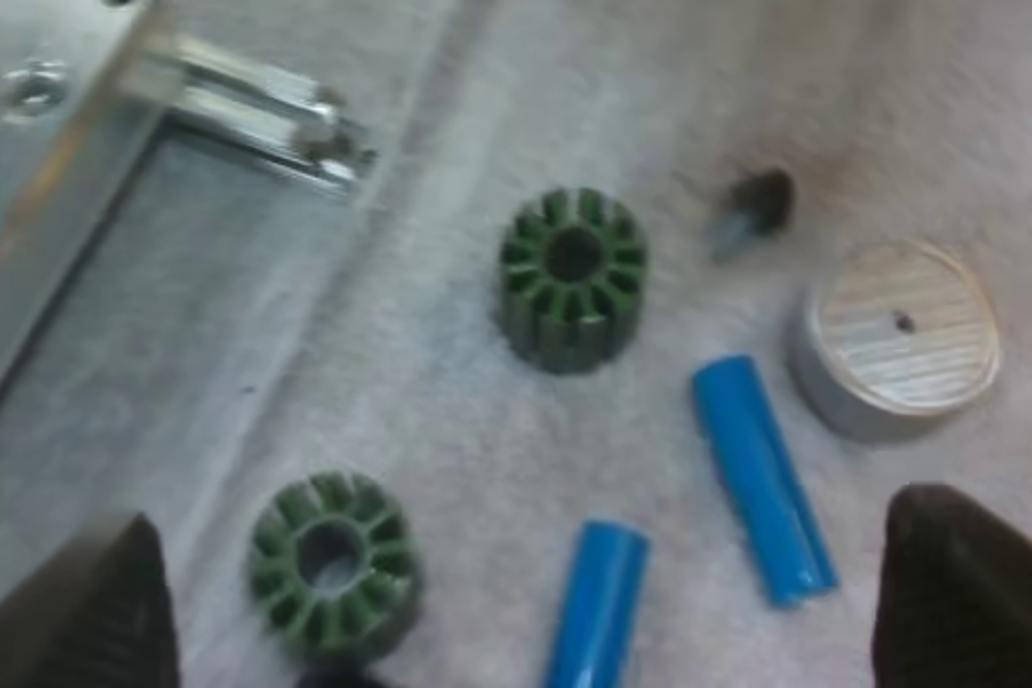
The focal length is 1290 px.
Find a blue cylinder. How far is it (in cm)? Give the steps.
Position in the image: (593, 625)
Endpoints: (562, 601), (633, 616)
Apparent size = √((633 − 562)² + (616 − 601)²) = 73 px
True size ≈ 1.7 cm
Distance = focal length × true size / apparent size = 1290 × 1.7 / 73 = 30.0 cm
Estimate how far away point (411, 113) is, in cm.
39.9
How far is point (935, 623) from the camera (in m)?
0.092
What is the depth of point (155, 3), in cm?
35.7
